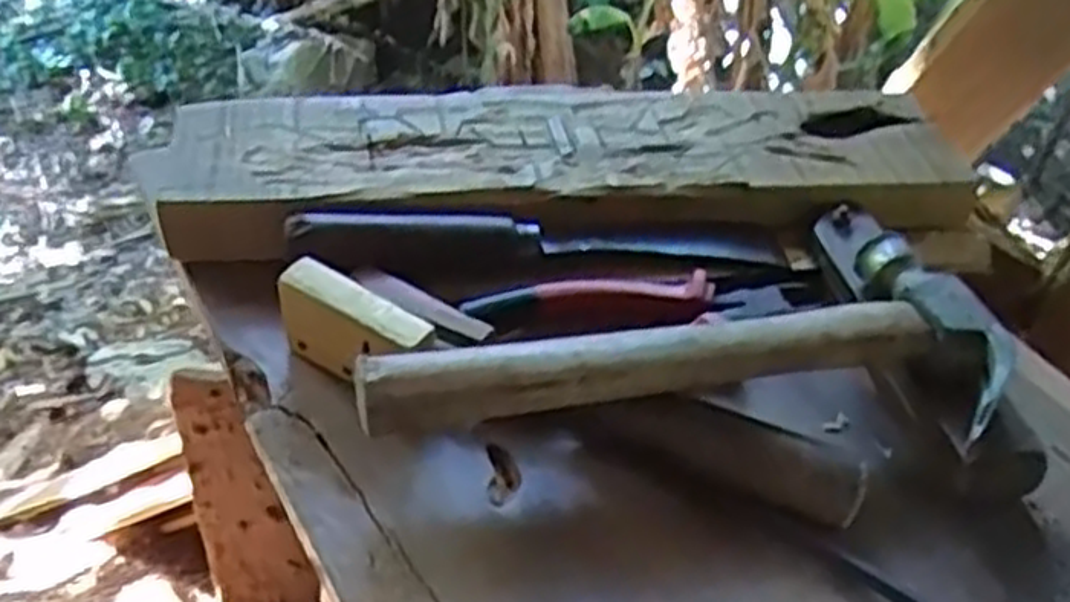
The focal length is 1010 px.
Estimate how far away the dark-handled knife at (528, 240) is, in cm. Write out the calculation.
Edges: (289, 240), (778, 243)
Real span across the view ≈ 25.8 cm
Span in the image = √((778 − 289)² + (243 − 240)²) = 489 px
Distance from the camera = focal length × real span ÷ span in the image = 1010 × 25.8 ÷ 489 = 53.3 cm
